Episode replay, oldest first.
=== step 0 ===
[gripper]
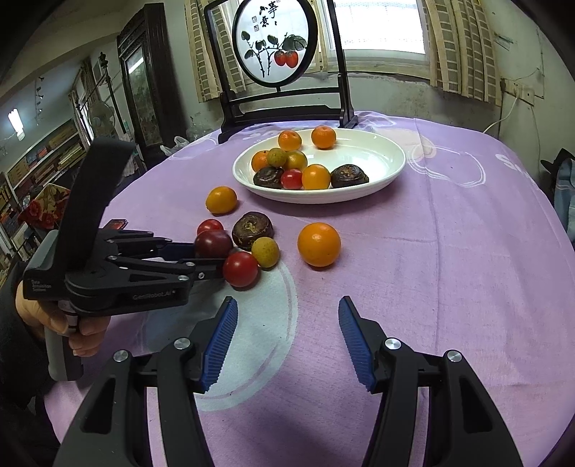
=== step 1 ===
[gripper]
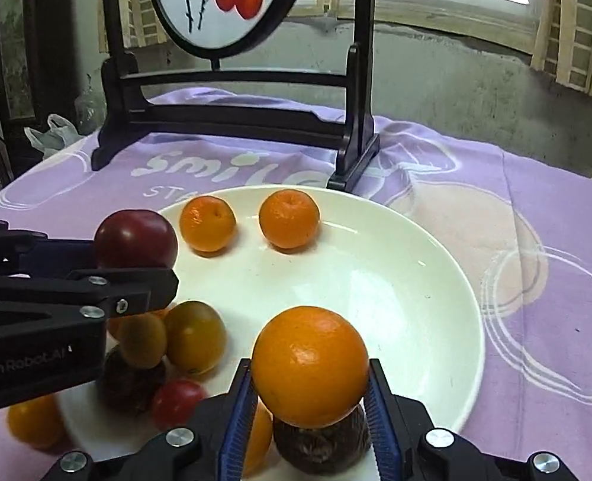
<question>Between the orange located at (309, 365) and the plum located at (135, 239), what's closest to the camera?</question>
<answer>orange</answer>
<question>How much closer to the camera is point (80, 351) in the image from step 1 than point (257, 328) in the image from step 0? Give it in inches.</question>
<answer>3.5</answer>
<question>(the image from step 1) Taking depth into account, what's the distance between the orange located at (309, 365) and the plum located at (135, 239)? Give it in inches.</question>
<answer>3.7</answer>
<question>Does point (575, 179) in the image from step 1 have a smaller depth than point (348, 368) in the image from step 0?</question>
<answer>nope</answer>
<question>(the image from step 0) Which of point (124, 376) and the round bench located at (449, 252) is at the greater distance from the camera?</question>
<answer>round bench located at (449, 252)</answer>
